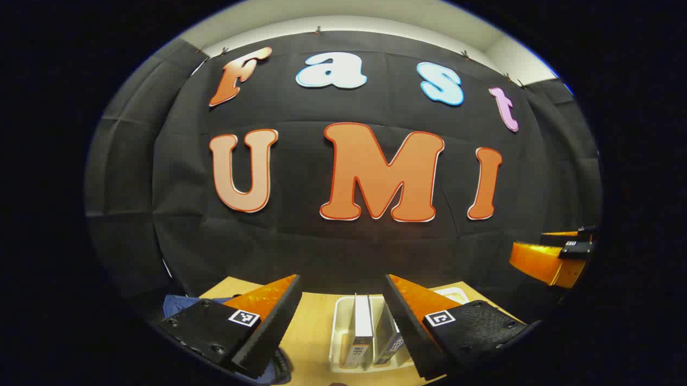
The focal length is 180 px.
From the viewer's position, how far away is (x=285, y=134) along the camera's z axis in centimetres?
50.0

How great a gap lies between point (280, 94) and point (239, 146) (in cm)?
25.6

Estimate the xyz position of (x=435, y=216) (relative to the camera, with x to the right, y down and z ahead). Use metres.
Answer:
(0.313, 0.089, 0.531)

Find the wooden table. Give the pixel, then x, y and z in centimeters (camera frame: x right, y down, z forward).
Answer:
(313,322), at (-10.2, 50.4, 43.0)

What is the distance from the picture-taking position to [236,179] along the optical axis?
1.734 ft

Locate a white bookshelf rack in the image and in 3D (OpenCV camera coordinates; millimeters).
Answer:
(339,328), at (-10, 447, 360)

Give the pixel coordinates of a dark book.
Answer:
(390, 341)

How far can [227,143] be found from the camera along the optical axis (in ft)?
1.683

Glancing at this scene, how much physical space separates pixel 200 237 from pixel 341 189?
65.1cm

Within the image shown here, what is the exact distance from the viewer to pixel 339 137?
48.8 centimetres

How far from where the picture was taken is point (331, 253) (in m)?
0.558

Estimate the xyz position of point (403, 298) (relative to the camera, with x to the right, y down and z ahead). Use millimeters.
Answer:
(40, 80, 92)

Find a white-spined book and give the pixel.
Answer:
[363,328]

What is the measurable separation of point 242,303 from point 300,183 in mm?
460

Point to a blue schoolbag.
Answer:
(177, 303)

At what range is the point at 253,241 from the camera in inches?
22.07

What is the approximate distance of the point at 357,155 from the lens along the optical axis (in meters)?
0.492

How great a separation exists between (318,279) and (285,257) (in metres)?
0.161

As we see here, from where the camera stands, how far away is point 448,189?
52.4 centimetres
